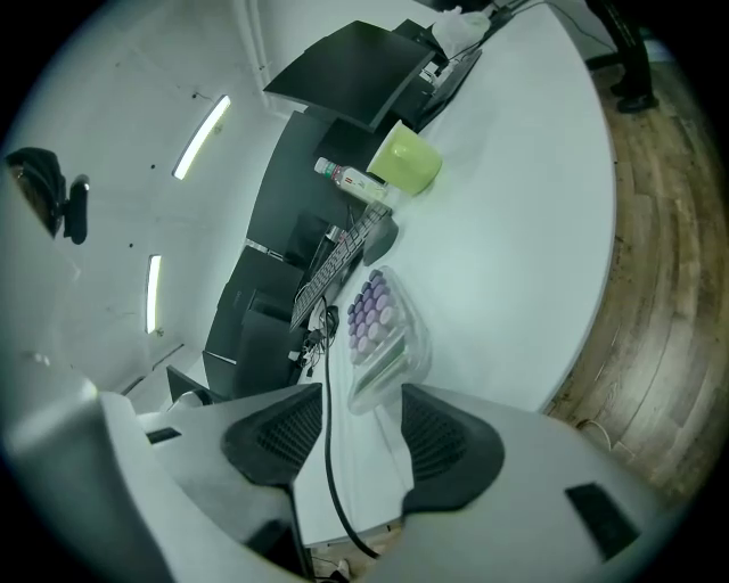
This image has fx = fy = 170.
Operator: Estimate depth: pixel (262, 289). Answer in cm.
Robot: 73.9 cm.
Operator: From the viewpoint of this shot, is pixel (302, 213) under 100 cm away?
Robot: Yes.
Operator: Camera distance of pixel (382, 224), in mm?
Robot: 264 mm.
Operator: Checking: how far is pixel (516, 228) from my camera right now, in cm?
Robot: 8.4 cm.
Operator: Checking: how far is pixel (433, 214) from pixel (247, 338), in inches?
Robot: 27.1 in.
